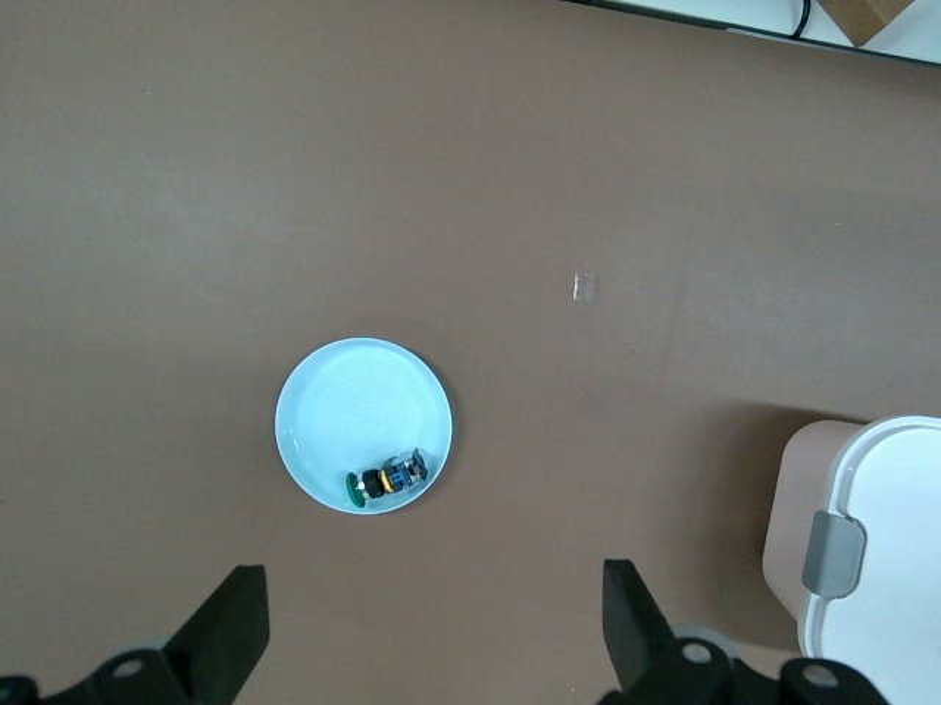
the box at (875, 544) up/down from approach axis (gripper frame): 0.11 m down
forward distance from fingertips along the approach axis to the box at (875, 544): 0.27 m
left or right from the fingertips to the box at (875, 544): Right
